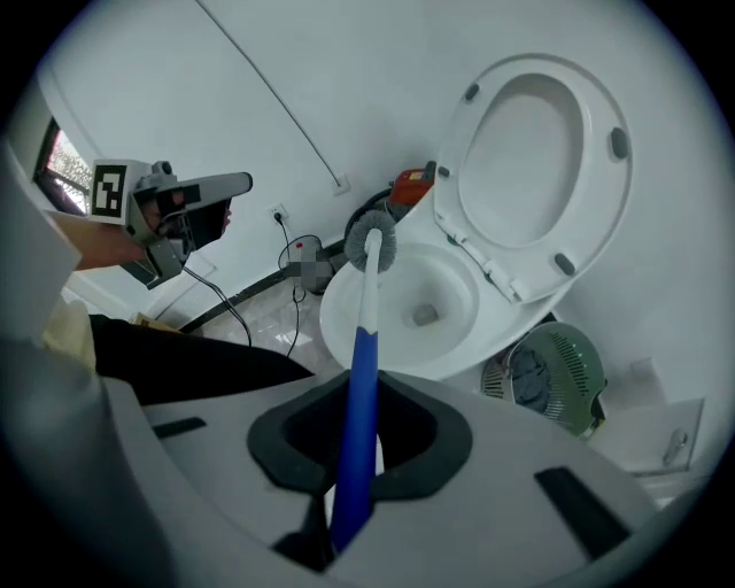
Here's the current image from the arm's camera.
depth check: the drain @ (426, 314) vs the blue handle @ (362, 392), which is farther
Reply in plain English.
The more distant is the drain.

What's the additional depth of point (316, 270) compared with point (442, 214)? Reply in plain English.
Around 0.498 m deeper.

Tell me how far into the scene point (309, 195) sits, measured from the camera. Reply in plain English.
0.775 m or so.

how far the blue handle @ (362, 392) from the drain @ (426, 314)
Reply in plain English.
Just about 0.568 m.

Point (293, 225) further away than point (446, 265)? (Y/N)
Y

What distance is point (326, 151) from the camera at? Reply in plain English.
Approximately 0.644 m.

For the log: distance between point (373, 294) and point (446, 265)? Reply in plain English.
About 0.408 m apart.

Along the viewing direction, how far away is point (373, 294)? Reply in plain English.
0.137 m, roughly.

